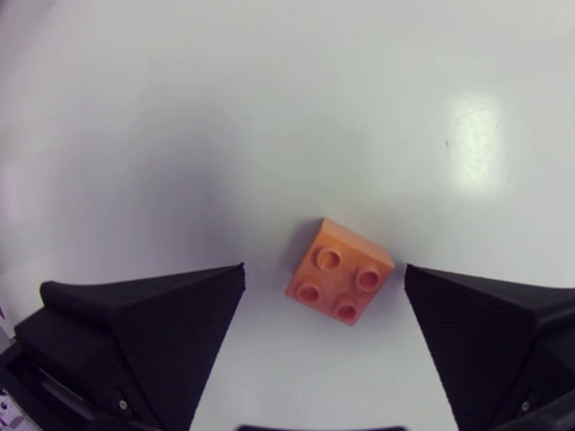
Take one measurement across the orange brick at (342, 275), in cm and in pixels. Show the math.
True span ≈ 2.9 cm
Edges: (306, 256), (375, 293)
Span in the image = √((375 − 306)² + (293 − 256)²) = 78 px
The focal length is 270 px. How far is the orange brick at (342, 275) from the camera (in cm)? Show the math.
Depth = focal length × true span ÷ span in the image = 270 × 2.9 ÷ 78 = 10.0 cm
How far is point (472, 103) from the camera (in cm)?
10.3
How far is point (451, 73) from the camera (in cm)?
10.1
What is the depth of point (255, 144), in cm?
11.1
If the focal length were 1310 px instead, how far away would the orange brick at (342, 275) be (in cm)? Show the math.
Depth = focal length × true span ÷ span in the image = 1310 × 2.9 ÷ 78 = 48.7 cm
